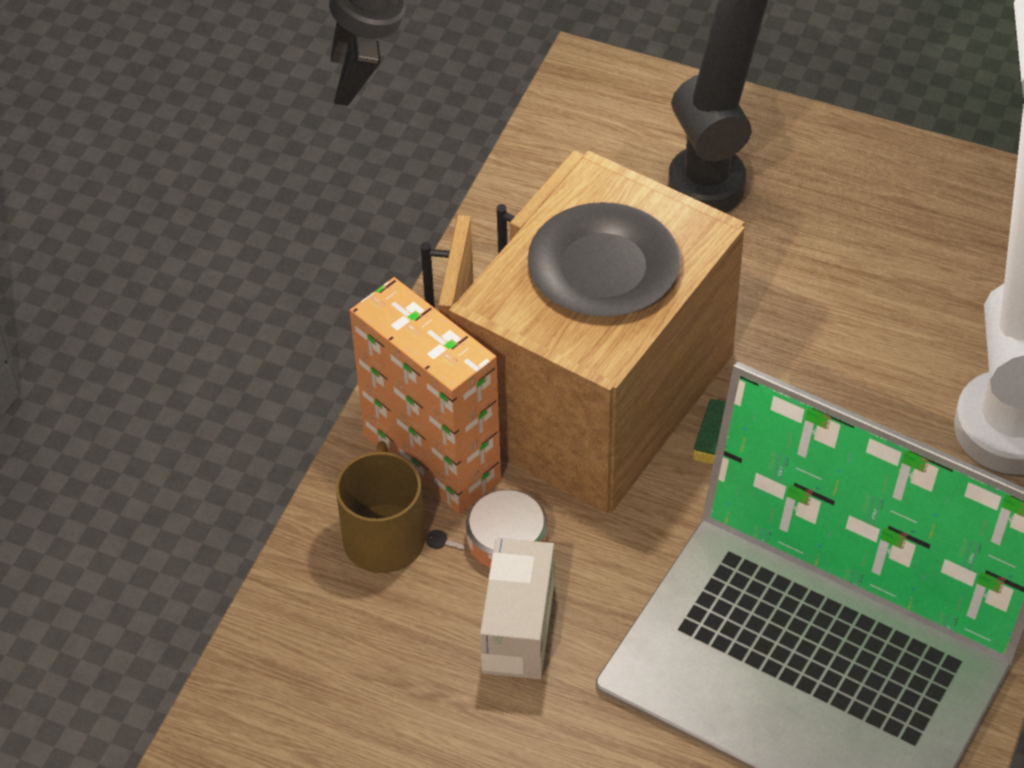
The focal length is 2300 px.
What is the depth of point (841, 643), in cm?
231.8
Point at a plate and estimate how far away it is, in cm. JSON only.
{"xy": [603, 259], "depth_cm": 237.3}
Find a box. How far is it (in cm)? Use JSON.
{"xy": [428, 393], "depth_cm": 231.7}
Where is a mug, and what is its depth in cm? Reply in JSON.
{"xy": [381, 511], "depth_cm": 243.9}
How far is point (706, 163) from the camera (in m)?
2.650
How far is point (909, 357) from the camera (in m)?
2.561
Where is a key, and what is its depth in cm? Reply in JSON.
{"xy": [441, 540], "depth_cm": 241.5}
